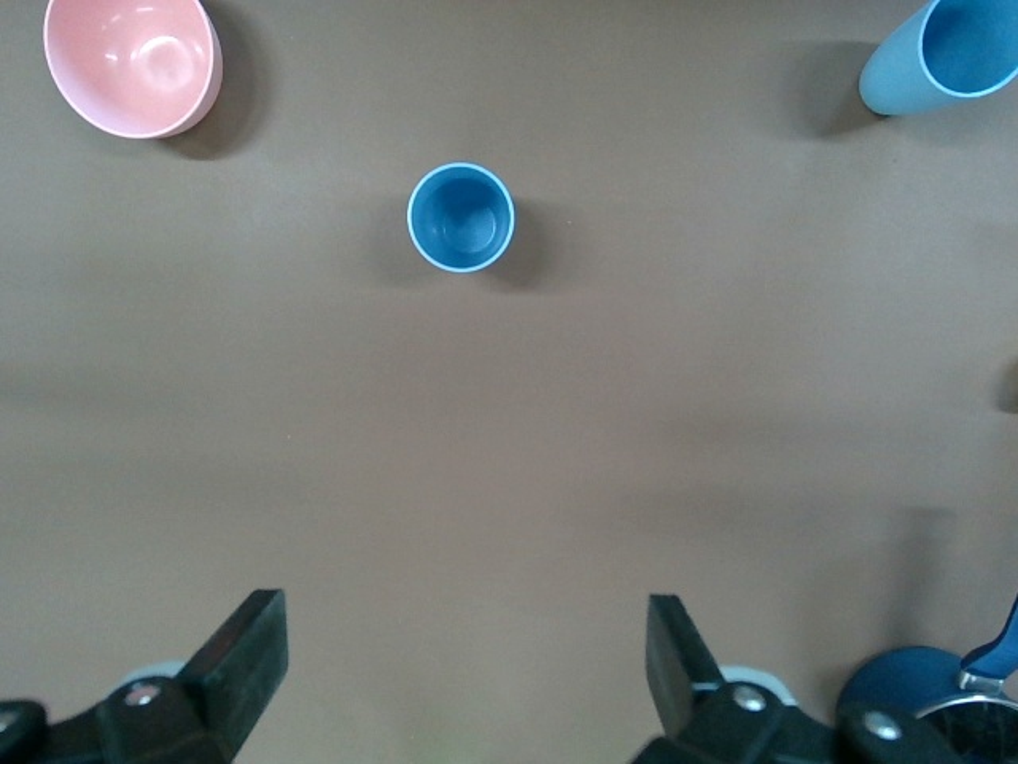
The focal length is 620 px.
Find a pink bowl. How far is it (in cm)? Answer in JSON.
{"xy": [132, 66], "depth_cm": 52.6}
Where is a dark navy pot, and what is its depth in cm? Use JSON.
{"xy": [923, 702], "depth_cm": 55.3}
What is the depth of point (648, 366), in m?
0.578
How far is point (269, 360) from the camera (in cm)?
58.7
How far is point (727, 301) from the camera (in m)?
0.564
